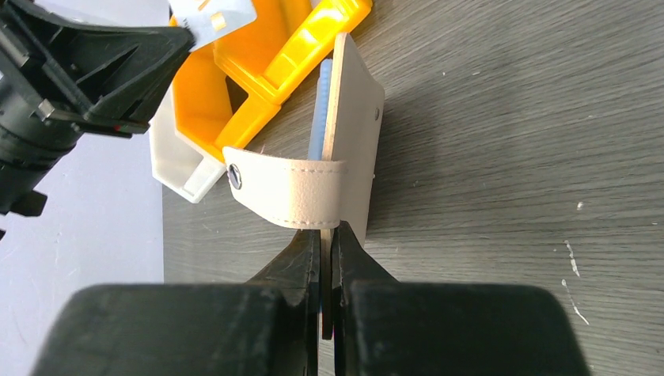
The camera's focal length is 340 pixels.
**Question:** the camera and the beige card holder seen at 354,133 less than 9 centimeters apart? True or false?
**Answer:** false

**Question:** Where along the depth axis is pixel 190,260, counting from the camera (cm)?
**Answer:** approx. 56.9 centimeters

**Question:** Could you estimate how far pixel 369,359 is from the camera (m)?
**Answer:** approx. 0.030 meters

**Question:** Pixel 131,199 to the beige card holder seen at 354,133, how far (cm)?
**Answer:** approx. 74.4 centimeters

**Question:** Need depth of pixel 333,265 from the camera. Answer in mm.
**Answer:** approx. 92 millimeters

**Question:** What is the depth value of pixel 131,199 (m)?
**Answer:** approx. 0.735 meters

